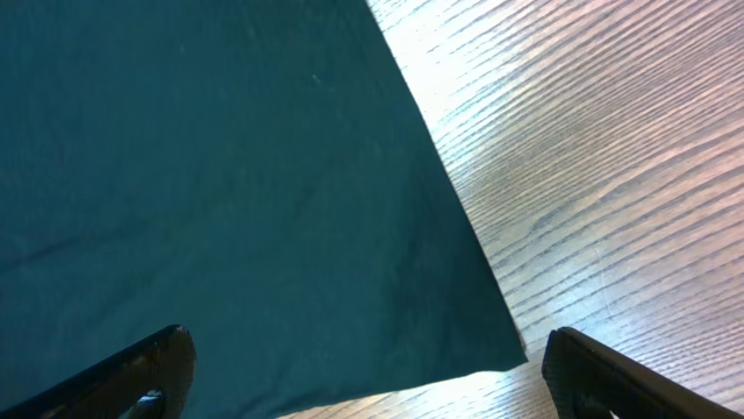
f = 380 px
how far do the fingers have to go forward to get to the dark fabric at pixel (230, 205)
Roughly is fine.
Close to 8 in.
The dark fabric at pixel (230, 205), left or right of the fingertips, and how much? Roughly is fine.
4 in left or so.
